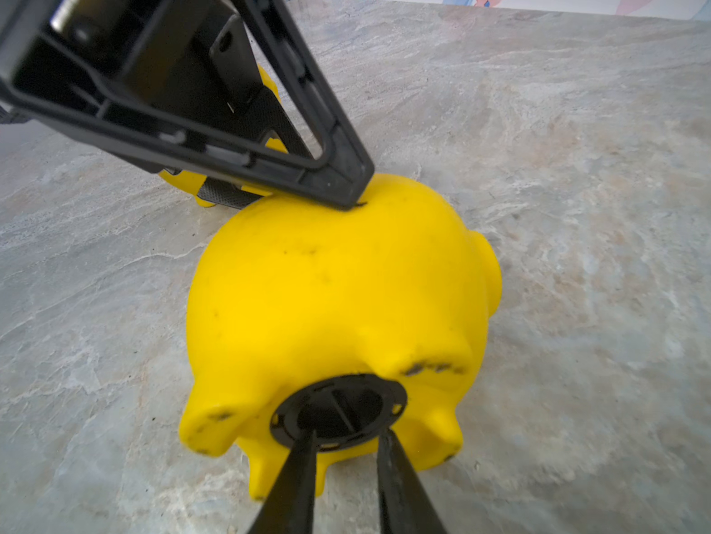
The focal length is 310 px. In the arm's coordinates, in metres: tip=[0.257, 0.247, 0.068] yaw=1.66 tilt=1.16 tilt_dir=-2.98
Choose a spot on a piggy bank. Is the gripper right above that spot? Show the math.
Piggy bank: pixel (340, 307)
Where the gripper would land: (356, 453)
Error right in the image ≈ 0.003 m
Error up in the image ≈ 0.020 m
Image right, in the arm's axes = (cos(yaw), sin(yaw)) = (cos(1.66), sin(1.66)) = (-0.089, 0.996)
Image up, in the arm's axes = (-sin(yaw), cos(yaw)) = (-0.996, -0.089)
Move = error right × image right + error up × image up = 0.003 × (-0.089, 0.996) + 0.020 × (-0.996, -0.089) = (-0.020, 0.001) m
New position = tip + move = (0.257, 0.247) + (-0.020, 0.001) = (0.237, 0.248) m
Length of the move = √((-0.020)² + 0.001²) = 0.02002 m
Lined up (within 0.02 m)? 0.02002 ≥ 0.02, so no
